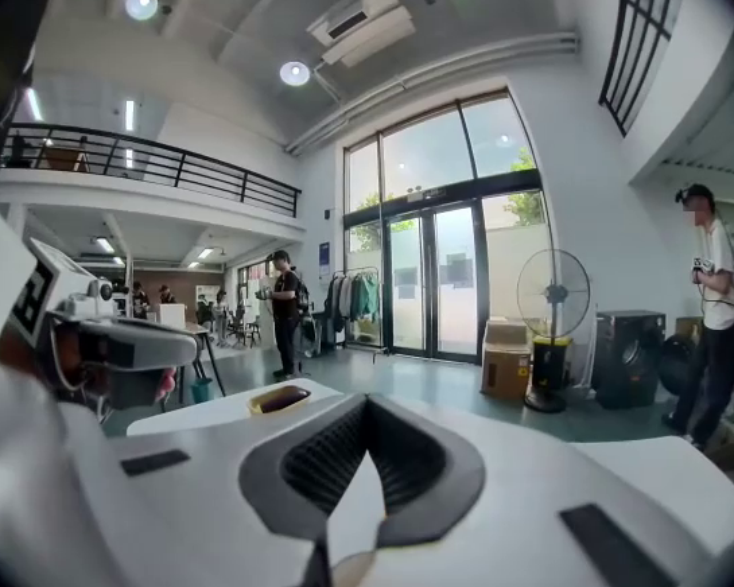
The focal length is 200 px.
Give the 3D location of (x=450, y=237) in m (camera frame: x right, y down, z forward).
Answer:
(1.323, -0.886, 3.018)

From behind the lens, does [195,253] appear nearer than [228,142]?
No

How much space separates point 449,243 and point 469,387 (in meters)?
2.115

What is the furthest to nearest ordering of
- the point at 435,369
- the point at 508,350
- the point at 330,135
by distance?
the point at 330,135
the point at 435,369
the point at 508,350

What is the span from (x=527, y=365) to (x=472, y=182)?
2699mm

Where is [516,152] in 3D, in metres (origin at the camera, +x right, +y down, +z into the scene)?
(2.317, -2.184, 2.334)

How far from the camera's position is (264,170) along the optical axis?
400.1 cm

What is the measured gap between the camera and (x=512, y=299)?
251.6 cm

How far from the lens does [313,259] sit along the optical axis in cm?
442.4

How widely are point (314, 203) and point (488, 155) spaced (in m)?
3.650

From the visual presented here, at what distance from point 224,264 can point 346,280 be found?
6.113 metres

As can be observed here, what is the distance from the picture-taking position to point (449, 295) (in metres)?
3.044

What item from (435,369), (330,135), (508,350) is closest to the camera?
(508,350)

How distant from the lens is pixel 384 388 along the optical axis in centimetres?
231.7

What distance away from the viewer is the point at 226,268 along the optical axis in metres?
6.690

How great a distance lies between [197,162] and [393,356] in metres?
5.317

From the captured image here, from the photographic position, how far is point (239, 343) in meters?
4.793

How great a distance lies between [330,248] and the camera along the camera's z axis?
4101 mm

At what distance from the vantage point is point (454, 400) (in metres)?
1.901

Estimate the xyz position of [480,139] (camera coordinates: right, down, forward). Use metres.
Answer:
(1.889, -2.579, 2.638)

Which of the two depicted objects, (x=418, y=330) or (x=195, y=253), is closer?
(x=418, y=330)

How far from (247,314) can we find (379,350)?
16.388 feet
